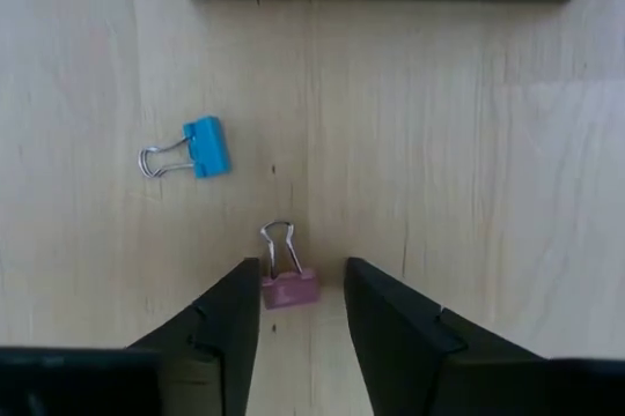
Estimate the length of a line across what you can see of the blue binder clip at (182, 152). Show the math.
Actual span ≈ 2.3 cm
Endpoints: (139, 164), (224, 142)
Span in the image = √((224 − 139)² + (164 − 142)²) = 88 px
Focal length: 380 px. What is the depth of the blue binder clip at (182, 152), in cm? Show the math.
Depth = focal length × actual span / span in the image = 380 × 2.3 / 88 = 9.9 cm
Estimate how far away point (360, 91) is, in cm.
9.1
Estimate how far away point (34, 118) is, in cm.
9.6
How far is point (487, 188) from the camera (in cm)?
9.2
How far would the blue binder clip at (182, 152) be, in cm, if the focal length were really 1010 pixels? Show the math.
Depth = focal length × actual span / span in the image = 1010 × 2.3 / 88 = 26.4 cm
